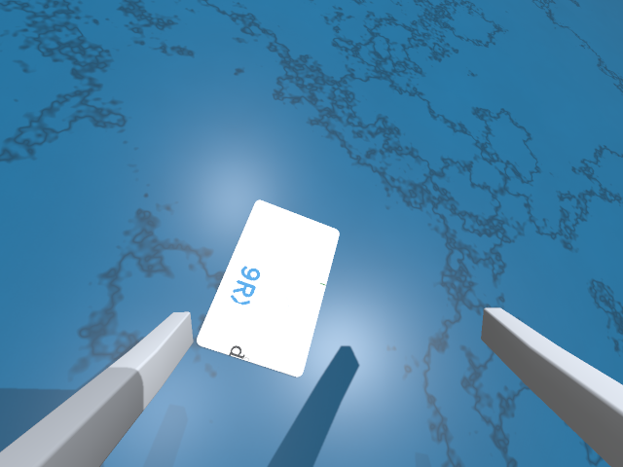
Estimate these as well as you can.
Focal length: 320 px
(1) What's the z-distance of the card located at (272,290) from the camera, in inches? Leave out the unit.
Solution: 6.8
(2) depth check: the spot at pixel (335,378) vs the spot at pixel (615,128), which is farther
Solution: spot at pixel (615,128)
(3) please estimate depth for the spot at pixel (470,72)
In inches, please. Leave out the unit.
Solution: 12.2
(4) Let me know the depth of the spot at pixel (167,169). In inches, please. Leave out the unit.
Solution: 7.3
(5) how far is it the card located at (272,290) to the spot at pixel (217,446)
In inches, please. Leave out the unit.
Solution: 2.8
